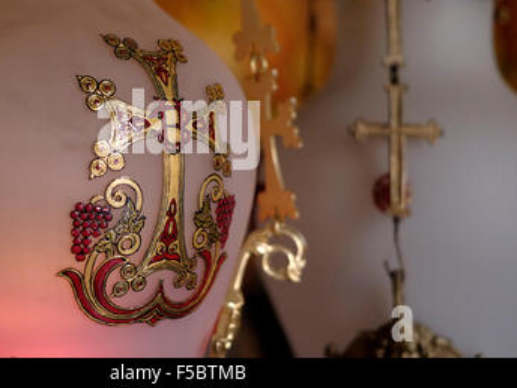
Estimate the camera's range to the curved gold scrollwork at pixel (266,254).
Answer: 69.2 cm
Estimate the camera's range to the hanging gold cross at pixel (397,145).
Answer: 77.2 cm
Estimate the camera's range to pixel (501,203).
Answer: 75.5 cm
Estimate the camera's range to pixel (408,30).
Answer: 81.1 cm
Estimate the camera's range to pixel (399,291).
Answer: 75.7 cm
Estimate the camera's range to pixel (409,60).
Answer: 80.7 cm
